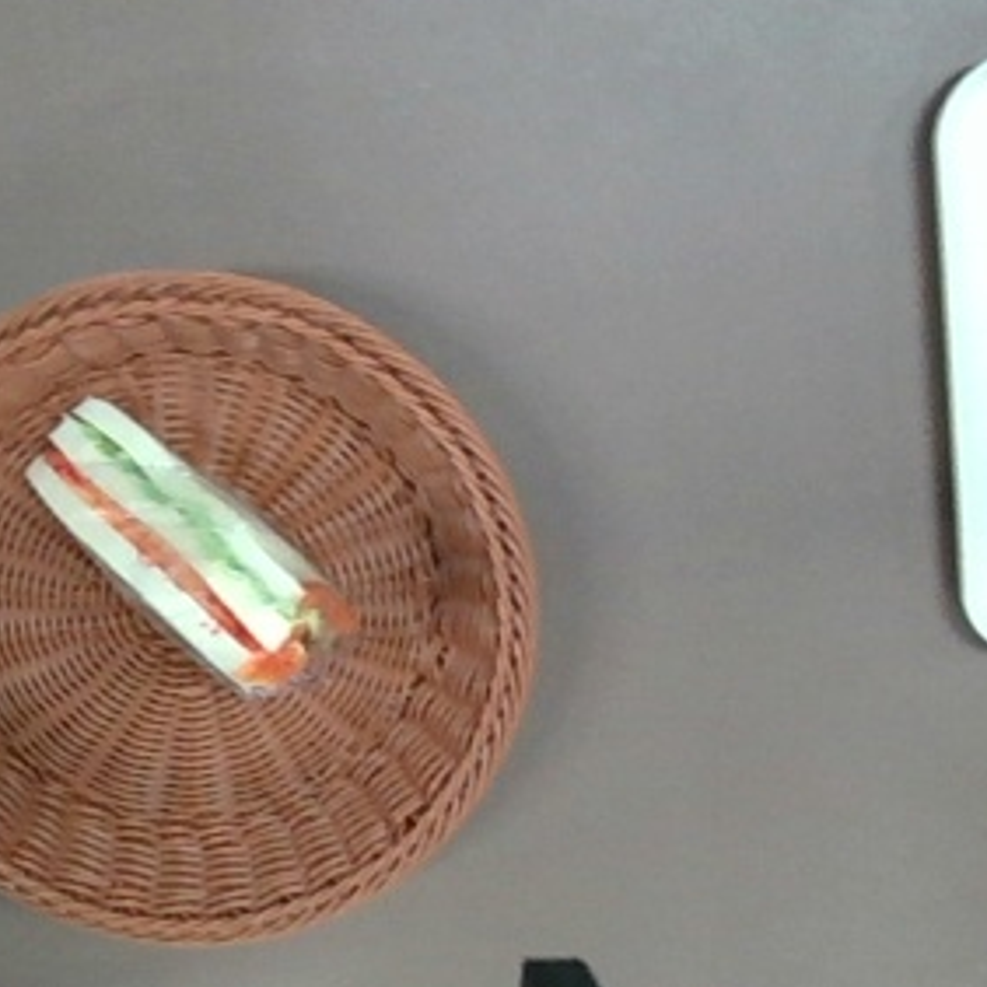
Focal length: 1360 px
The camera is 23 in above the tabletop.
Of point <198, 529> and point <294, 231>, point <198, 529> is higher.
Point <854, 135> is 0 in above the tabletop.
